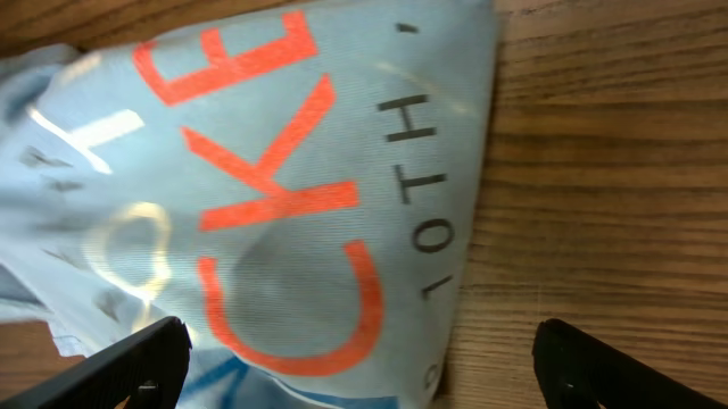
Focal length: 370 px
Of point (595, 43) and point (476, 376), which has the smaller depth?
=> point (595, 43)
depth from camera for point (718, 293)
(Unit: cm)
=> 13.0 centimetres
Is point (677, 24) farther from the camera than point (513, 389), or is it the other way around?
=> point (513, 389)
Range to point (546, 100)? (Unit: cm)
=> 12.4 centimetres
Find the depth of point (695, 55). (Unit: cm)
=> 10.8 centimetres
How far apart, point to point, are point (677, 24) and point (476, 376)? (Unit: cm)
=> 15.5 centimetres
